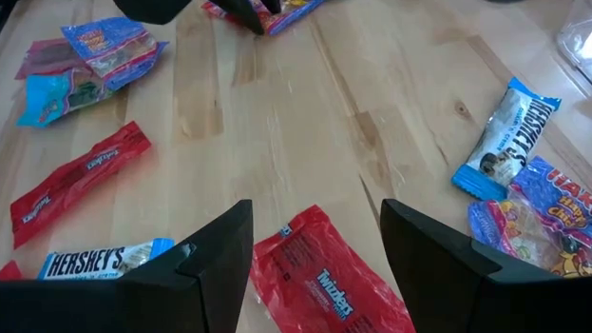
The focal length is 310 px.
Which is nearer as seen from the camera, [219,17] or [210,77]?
[210,77]

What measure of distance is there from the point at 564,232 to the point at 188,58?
0.311m

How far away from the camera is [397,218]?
3.62 inches

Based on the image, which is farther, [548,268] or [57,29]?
[57,29]

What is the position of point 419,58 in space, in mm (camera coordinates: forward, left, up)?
(247, -100, 87)

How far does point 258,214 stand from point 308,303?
0.207 ft

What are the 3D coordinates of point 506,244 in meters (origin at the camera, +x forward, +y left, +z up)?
(0.158, -0.108, -0.040)

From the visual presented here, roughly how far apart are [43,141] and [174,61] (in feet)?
0.442

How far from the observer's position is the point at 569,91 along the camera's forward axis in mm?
209

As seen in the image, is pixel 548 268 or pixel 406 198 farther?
pixel 406 198

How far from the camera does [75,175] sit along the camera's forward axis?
23.3 centimetres

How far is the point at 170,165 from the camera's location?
0.768 ft

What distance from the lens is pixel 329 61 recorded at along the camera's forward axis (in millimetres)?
262

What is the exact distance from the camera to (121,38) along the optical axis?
0.307 metres

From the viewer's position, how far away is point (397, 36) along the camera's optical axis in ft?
0.865

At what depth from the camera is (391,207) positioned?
0.098 metres

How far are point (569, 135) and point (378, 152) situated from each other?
4.68 inches

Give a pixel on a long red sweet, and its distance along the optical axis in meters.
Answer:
(79, 180), 0.229 meters
